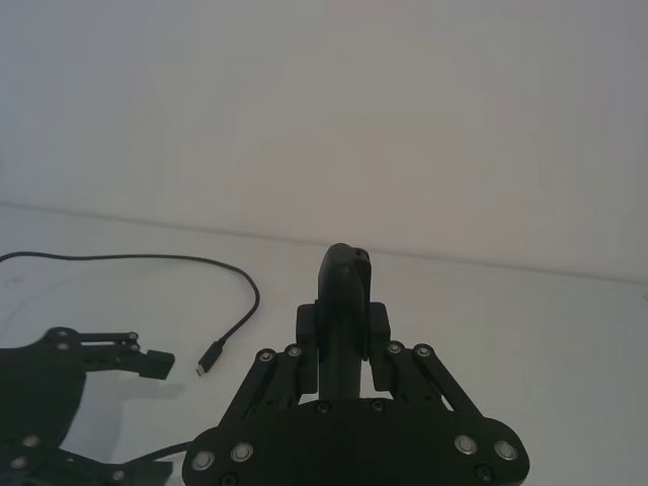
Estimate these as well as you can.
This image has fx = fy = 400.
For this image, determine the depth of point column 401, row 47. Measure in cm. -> Roughly 42.9 centimetres.
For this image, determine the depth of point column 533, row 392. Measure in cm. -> Roughly 32.6 centimetres.
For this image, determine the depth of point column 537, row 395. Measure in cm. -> Roughly 32.3 centimetres.
